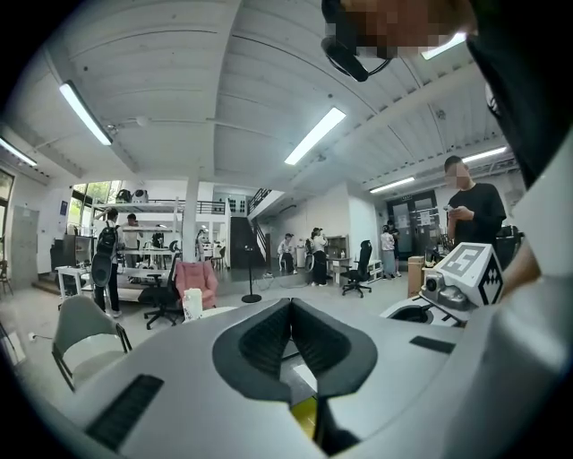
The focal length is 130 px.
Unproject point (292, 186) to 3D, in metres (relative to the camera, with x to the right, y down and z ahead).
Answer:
(0.091, -1.213, 3.624)

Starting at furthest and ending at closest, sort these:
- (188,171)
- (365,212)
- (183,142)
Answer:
(365,212) > (188,171) > (183,142)

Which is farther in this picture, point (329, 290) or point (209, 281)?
point (329, 290)

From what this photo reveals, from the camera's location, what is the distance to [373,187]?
10.943 ft

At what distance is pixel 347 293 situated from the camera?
271.3 centimetres

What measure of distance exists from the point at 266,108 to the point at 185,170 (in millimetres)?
2270

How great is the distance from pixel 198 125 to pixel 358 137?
244.0 cm

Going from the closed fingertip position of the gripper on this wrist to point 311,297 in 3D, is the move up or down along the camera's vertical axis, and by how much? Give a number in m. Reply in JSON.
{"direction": "down", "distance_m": 1.367}

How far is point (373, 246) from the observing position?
3801mm

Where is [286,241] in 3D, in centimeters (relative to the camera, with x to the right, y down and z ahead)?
(-6.4, 33.3, 418.1)

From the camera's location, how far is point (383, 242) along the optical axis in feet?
10.895

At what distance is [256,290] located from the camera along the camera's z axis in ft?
10.017

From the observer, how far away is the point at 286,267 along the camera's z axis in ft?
12.918

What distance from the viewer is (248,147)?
2.177 meters

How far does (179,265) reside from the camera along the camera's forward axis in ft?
6.160

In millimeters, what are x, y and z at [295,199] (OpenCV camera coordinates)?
(219, -1148, 4854)

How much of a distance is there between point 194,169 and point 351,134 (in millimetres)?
3206

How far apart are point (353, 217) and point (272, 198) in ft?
8.543

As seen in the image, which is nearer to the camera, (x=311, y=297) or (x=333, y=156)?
(x=333, y=156)

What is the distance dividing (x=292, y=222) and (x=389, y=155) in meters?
3.865

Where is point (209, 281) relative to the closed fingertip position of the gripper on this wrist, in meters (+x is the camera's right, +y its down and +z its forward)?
(-1.278, 0.767, 1.814)

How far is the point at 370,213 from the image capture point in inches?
151.95

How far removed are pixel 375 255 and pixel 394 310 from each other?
4507mm

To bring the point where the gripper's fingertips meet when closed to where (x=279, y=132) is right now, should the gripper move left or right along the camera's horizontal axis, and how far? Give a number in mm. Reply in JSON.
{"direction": "left", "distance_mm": 154}

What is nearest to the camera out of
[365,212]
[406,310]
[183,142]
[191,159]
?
[406,310]

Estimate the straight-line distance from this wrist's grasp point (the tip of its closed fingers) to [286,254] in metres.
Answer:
3.953

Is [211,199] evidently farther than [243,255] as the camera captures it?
Yes
